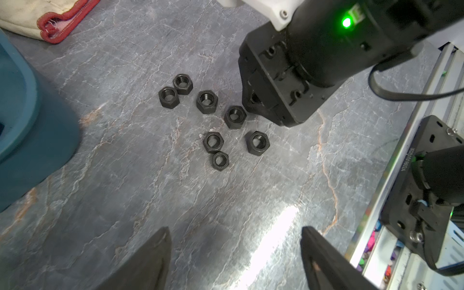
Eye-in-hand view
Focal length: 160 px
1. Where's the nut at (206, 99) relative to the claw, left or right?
Left
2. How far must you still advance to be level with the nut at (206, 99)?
5.7 inches
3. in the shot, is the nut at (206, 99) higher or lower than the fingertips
Higher
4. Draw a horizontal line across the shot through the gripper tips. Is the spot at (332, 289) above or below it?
Below
